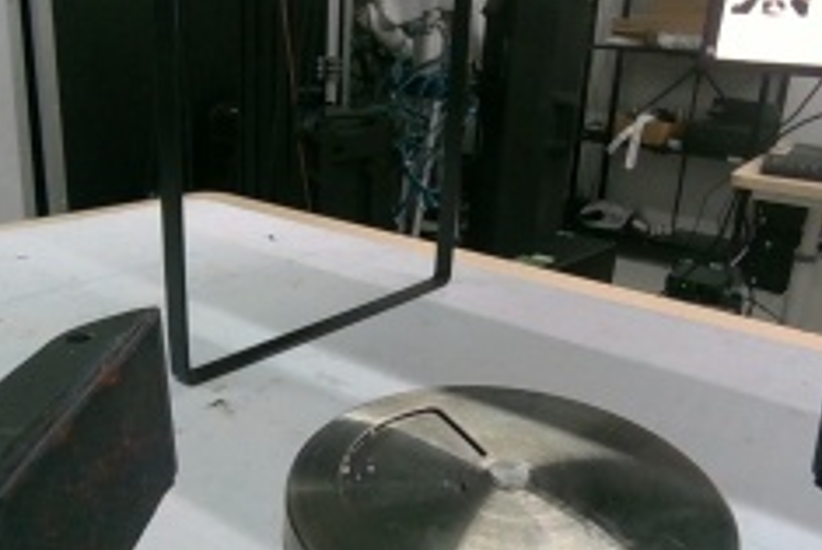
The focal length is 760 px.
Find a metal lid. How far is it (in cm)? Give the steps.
Location: (508, 530)
Edges: (288, 544), (736, 544)
Apparent span = 736 - 288 = 448 px
Physical span ~ 4.6 cm
Depth = focal length * physical span / apparent span = 760 * 4.6 / 448 = 7.8 cm
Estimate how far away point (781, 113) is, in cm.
281.2
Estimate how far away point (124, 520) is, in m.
0.09
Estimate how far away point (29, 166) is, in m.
1.83
